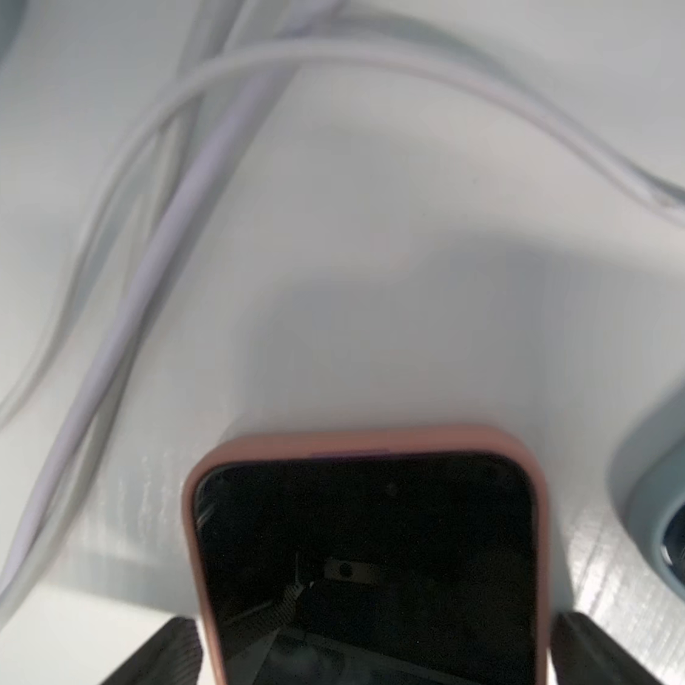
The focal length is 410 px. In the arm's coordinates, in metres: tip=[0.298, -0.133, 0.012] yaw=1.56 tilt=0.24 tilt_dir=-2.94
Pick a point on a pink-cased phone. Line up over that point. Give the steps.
Pink-cased phone: at (460, 438)
Where the gripper would land: (381, 608)
Error right in the picture ≈ 0.016 m
Error up in the picture ≈ 0.042 m
Picture right, in the arm's axes = (cos(yaw), sin(yaw)) = (cos(1.56), sin(1.56)) = (0.011, 1.000)
Picture up, in the arm's axes = (-sin(yaw), cos(yaw)) = (-1.000, 0.011)
Move = error right · picture right + error up · picture up = 0.016 · (0.011, 1.000) + 0.042 · (-1.000, 0.011) = (-0.042, 0.016) m
Target = tip + move = (0.298, -0.133) + (-0.042, 0.016) = (0.256, -0.117) m
Length of the move = √((-0.042)² + 0.016²) = 0.045 m
Lined up before moving (within 0.02 m)? 0.045 ≥ 0.02, so no
